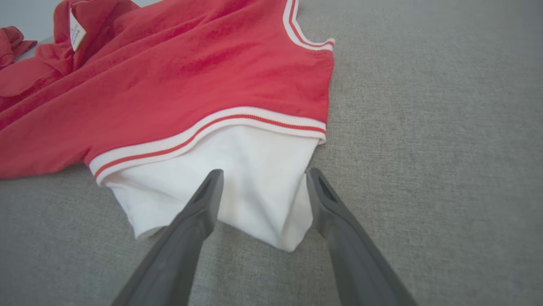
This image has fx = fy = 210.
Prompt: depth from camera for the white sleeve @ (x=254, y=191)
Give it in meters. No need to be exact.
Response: 0.11

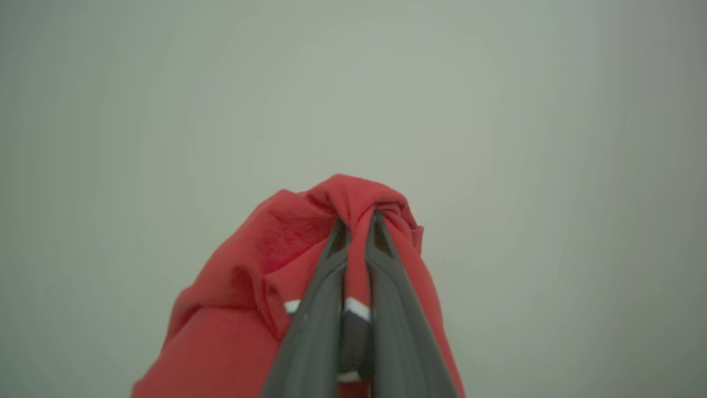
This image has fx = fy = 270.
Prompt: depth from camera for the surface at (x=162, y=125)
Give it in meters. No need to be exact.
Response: 0.41

